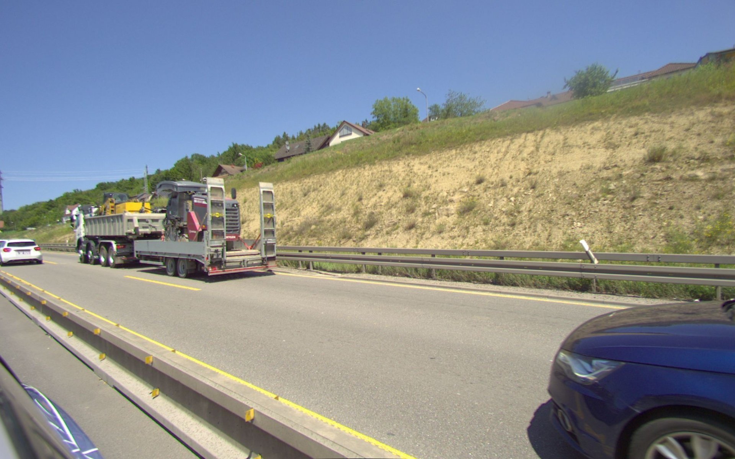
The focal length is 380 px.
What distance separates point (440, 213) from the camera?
17.3 meters

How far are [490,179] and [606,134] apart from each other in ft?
17.7

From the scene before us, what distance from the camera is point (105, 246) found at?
1832cm

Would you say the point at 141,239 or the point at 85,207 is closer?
the point at 141,239

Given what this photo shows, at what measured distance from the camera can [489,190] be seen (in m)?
17.5

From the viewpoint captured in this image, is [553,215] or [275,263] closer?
[275,263]

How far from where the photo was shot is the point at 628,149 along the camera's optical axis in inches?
620

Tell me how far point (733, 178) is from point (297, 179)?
90.3 feet

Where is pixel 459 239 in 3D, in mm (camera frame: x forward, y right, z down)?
(15097, 3874, 445)

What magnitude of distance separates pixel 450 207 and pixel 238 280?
983 cm

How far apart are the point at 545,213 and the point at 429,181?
7520mm

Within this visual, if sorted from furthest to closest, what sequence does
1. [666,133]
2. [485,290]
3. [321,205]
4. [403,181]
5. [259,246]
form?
[321,205]
[403,181]
[666,133]
[259,246]
[485,290]

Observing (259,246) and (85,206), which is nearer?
(259,246)

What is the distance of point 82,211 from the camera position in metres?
21.4

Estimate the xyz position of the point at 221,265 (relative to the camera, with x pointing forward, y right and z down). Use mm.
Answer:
(10892, -4011, 1038)

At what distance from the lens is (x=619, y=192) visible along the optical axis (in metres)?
13.5

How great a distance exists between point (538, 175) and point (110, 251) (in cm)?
1987

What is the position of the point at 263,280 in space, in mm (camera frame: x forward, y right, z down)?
(12117, -3099, 1613)

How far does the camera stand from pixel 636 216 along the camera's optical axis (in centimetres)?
1213

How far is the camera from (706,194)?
1161cm

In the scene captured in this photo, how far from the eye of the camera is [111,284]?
11944 millimetres

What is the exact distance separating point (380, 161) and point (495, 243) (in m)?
15.2

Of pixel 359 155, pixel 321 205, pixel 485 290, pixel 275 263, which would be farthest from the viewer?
pixel 359 155
